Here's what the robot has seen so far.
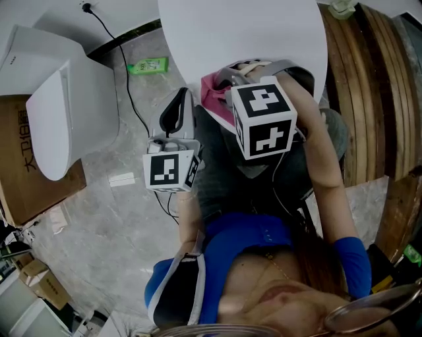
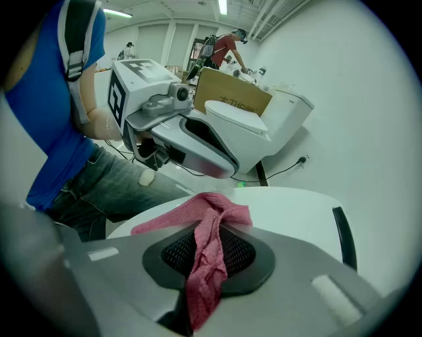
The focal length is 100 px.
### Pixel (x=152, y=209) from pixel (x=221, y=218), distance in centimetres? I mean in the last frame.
~8.6 centimetres

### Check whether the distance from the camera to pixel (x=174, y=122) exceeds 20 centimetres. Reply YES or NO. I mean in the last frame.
NO

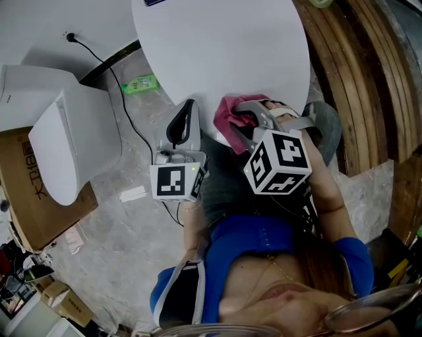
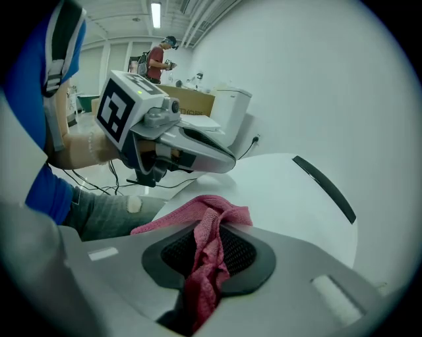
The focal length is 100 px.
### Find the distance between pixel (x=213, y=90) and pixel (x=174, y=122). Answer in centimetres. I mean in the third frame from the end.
~92.0 centimetres

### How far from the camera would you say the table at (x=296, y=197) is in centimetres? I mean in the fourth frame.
~17.5 centimetres

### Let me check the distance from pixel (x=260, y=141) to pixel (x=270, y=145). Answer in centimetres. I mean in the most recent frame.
~9.0 centimetres

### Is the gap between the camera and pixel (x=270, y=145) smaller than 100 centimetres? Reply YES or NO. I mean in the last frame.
YES

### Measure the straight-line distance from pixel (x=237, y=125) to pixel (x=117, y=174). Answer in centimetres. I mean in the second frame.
~60.0 centimetres

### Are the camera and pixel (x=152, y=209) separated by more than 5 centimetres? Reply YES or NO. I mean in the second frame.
YES

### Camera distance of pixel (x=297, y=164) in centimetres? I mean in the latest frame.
~28.0 centimetres

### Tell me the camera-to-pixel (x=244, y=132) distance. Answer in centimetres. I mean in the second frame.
~56.5 centimetres

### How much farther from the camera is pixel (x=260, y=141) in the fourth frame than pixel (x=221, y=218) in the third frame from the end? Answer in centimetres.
58.7 centimetres

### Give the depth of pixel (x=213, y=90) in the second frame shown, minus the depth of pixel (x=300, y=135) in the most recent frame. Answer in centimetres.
31.3 centimetres

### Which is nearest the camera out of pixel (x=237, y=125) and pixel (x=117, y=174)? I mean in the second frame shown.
pixel (x=117, y=174)

